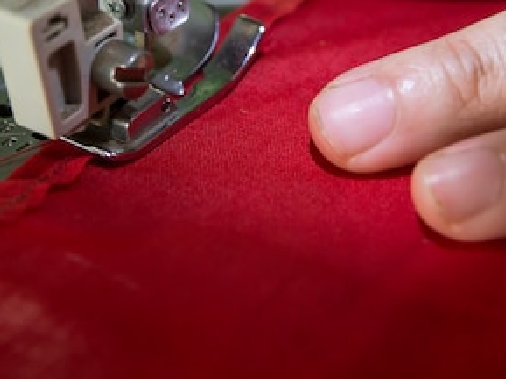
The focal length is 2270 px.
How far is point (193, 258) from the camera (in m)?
0.29
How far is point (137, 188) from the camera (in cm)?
30.9
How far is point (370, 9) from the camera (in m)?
0.36
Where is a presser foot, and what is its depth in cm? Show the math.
Pixel: (168, 106)
Edge pixels: (95, 155), (256, 20)
Size in pixels = √((256 - 95)² + (155 - 20)²) = 210 px
True size ≈ 3.0 cm
Distance = focal length × true size / size in pixels = 2270 × 3.0 / 210 = 32.4 cm
